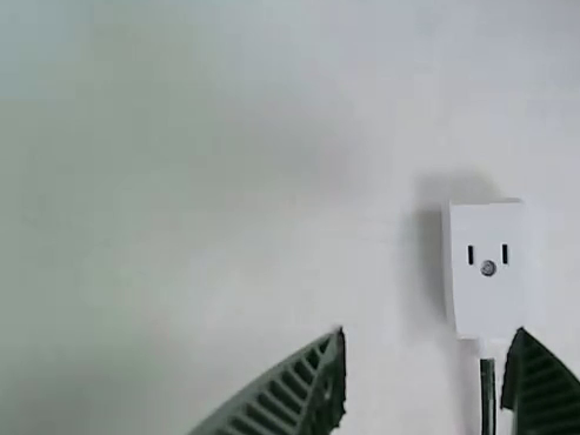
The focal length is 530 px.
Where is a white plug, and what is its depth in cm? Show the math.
Location: (485, 236)
Edges: (483, 205), (488, 341)
Apparent span = √((488 - 483)² + (341 - 205)²) = 136 px
Actual span ≈ 4.7 cm
Depth = focal length · actual span / apparent span = 530 · 4.7 / 136 = 18.3 cm
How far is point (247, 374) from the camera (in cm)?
19.0
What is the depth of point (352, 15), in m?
0.183
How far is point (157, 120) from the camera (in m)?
0.186
